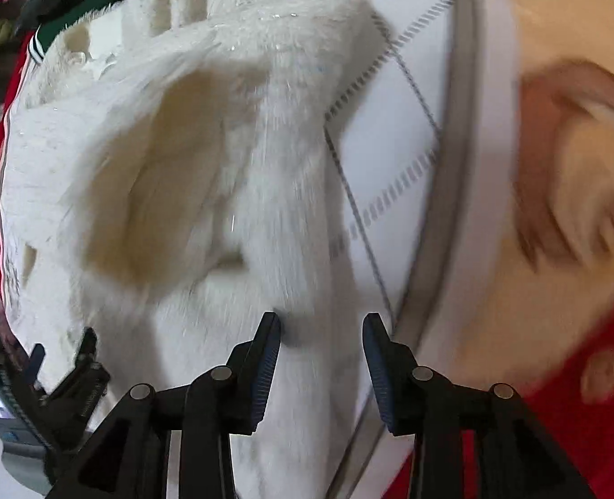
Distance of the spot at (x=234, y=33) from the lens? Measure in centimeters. The spot at (x=234, y=33) appears at a camera distance of 11.6cm.
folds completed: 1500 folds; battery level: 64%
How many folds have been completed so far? 1500 folds
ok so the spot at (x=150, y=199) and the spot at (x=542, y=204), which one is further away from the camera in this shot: Seen from the camera, of the spot at (x=150, y=199) and the spot at (x=542, y=204) the further one is the spot at (x=150, y=199).
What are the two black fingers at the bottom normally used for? Gripping and picking up objects
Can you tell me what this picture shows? A close-up view from above a rumpled white cloth, with black gripper fingers at the bottom edge and patterned and red fabric around it.
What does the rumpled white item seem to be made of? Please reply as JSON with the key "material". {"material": "fabric"}
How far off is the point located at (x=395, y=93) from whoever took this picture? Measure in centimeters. The distance from the camera to the point located at (x=395, y=93) is 10.5cm.
